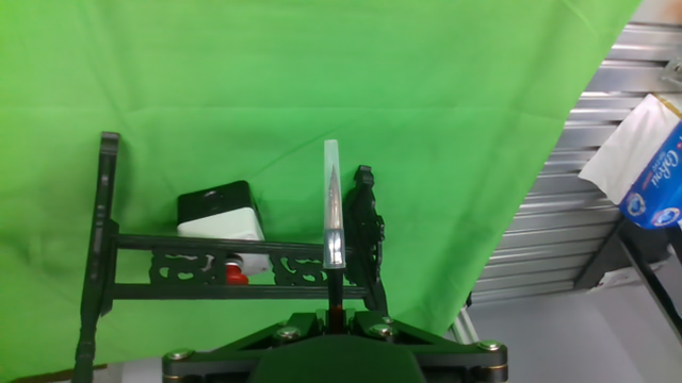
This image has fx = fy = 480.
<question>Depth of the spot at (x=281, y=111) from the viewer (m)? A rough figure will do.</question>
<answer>Approx. 0.43 meters.</answer>
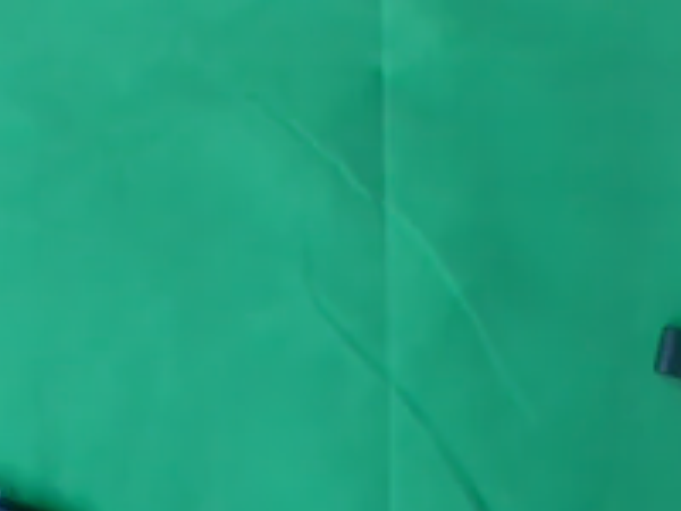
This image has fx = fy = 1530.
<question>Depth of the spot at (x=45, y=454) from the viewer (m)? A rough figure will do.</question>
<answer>Approx. 0.42 meters.</answer>
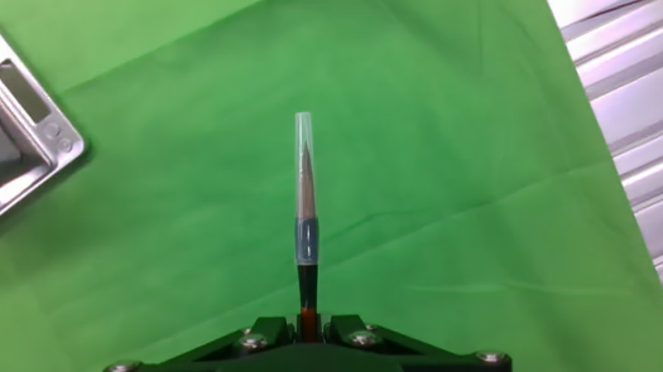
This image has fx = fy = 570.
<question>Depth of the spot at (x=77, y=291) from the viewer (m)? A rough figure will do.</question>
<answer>Approx. 0.39 meters.</answer>
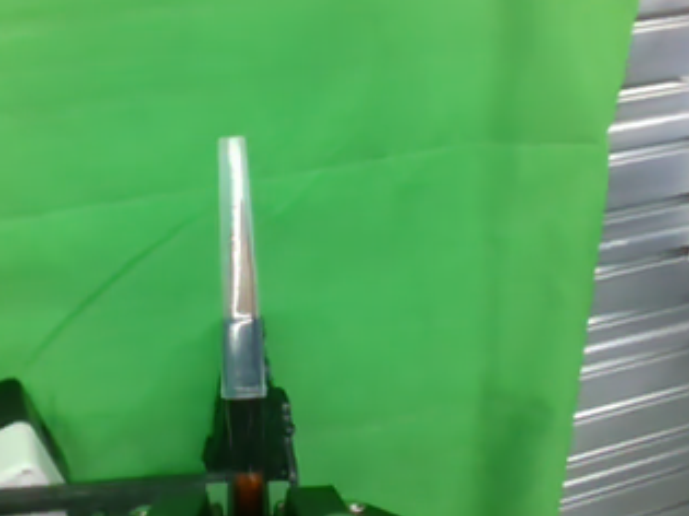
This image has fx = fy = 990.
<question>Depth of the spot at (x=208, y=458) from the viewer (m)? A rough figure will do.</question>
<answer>Approx. 0.55 meters.</answer>
